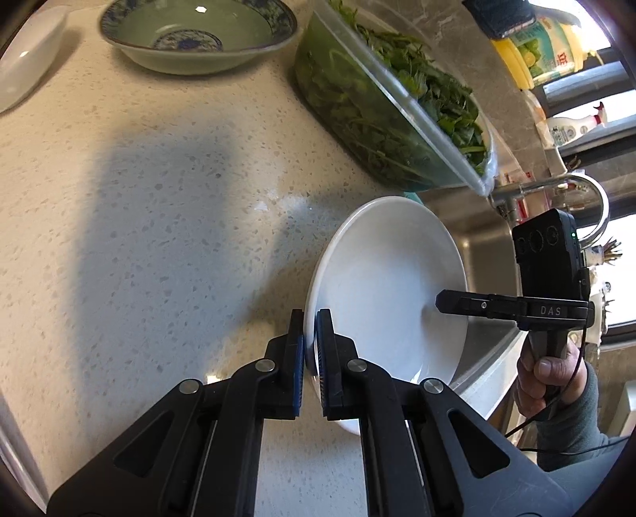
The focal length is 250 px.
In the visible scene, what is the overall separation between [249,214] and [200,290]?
0.180 ft

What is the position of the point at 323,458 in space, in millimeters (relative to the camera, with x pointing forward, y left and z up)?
(143, -6, -158)

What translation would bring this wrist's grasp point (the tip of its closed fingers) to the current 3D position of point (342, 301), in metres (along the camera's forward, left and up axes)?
(0.011, -0.015, 0.008)

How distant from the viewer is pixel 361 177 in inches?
8.15

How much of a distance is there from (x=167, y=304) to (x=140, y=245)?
3.6 cm

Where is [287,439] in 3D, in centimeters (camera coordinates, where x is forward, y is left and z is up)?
(13.3, 2.0, -12.6)

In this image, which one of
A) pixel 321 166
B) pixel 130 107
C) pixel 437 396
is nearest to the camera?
pixel 437 396

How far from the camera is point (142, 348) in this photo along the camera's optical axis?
3.94 inches

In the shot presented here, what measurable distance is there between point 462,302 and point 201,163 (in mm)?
205

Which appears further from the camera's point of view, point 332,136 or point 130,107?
point 332,136

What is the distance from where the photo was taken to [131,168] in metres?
0.108

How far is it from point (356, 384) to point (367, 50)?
17.5 cm

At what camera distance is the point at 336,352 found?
0.080 metres

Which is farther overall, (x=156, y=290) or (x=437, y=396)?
(x=156, y=290)

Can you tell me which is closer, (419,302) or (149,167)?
(149,167)

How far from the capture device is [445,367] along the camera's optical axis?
0.163 metres

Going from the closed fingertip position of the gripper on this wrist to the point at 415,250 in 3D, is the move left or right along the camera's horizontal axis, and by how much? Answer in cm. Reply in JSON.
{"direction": "right", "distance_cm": 7.1}

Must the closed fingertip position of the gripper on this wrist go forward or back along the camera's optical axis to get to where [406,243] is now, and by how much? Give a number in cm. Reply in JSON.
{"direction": "forward", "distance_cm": 2.9}

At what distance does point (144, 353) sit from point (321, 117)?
219mm

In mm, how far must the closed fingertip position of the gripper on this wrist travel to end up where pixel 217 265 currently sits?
63

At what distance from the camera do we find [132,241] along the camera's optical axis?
0.349 ft

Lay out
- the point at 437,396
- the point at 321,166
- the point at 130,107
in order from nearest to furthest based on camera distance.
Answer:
the point at 437,396
the point at 130,107
the point at 321,166

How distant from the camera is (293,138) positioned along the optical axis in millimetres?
174

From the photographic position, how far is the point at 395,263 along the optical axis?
16.2cm

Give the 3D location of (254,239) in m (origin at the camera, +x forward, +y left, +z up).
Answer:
(0.146, 0.038, 0.010)

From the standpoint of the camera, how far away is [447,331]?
172mm

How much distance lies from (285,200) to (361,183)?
0.078m
